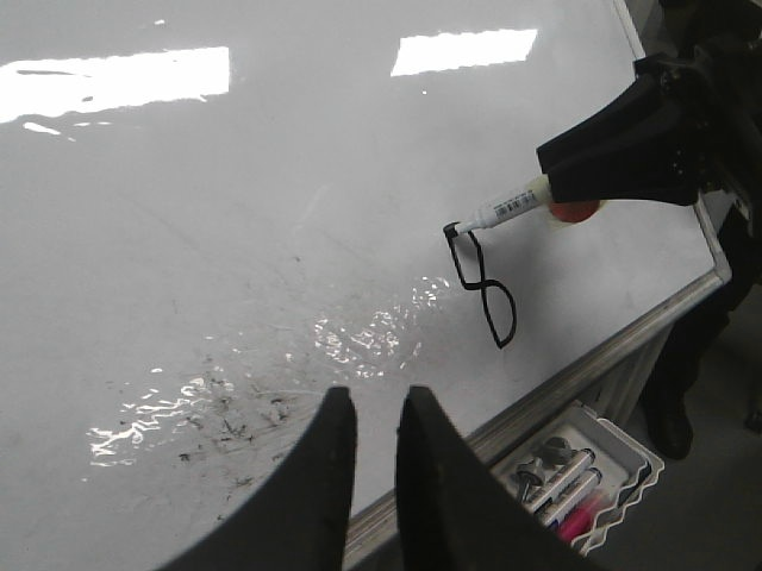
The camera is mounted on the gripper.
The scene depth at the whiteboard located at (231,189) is 27 cm.
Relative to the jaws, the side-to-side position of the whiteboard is 7 cm left.
